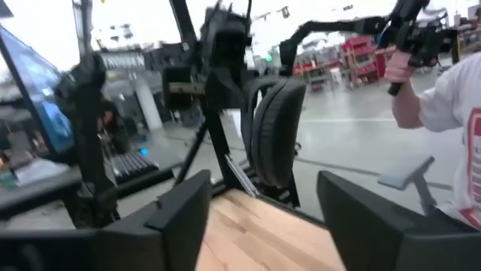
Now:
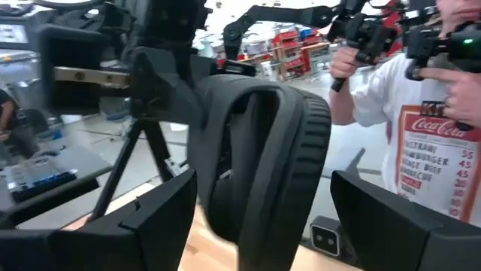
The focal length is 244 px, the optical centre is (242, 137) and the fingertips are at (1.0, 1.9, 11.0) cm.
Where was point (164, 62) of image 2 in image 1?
[224, 74]
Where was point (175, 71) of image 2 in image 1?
[231, 79]
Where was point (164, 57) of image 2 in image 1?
[224, 71]
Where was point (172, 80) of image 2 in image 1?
[229, 85]
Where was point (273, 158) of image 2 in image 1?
[257, 126]
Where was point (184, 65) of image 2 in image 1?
[237, 75]
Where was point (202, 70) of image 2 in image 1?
[247, 79]
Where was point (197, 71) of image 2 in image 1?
[244, 78]
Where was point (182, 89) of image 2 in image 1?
[235, 89]
